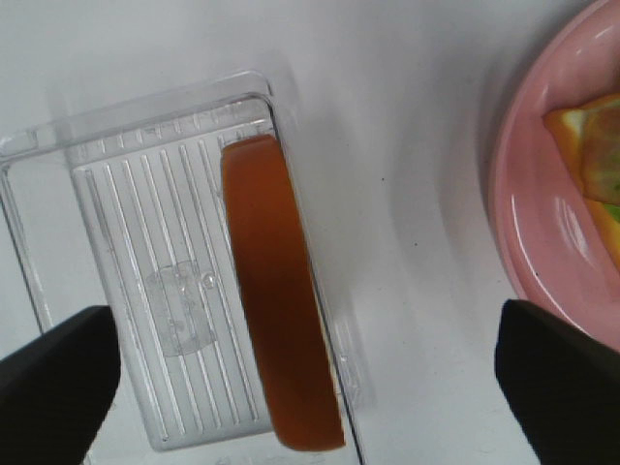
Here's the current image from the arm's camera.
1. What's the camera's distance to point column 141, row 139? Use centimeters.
Depth: 26.5 centimeters.
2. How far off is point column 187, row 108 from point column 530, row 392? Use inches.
approx 8.5 inches
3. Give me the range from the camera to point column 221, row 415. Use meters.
About 0.276 meters from the camera.
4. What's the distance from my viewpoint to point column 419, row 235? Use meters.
0.259 meters.
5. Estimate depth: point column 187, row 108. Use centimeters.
It's 26.2 centimeters away.
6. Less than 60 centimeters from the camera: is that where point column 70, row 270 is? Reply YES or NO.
YES
